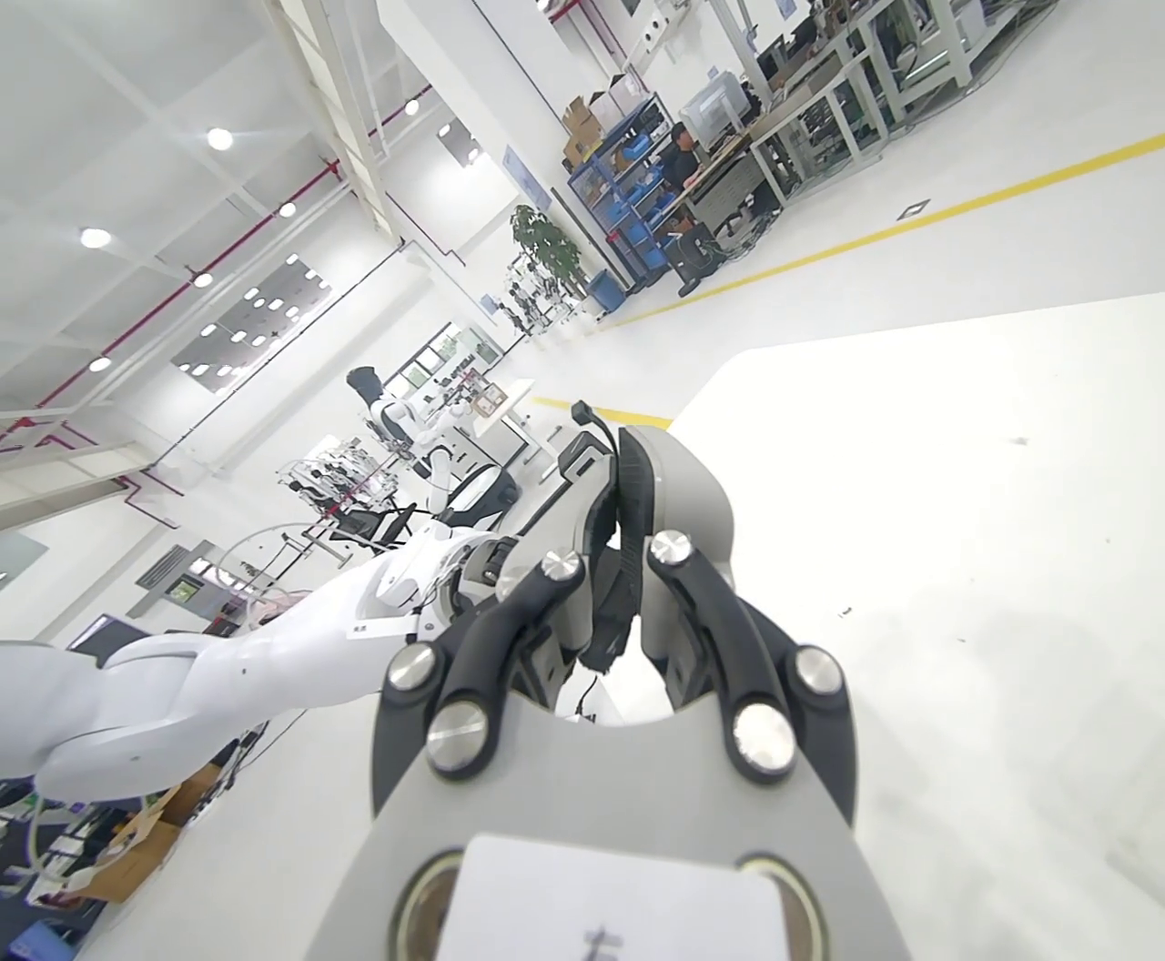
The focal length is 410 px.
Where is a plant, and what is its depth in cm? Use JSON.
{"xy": [546, 237], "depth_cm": 489.7}
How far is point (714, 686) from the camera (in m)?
0.069
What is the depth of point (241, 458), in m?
5.513
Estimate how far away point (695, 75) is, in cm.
421.9
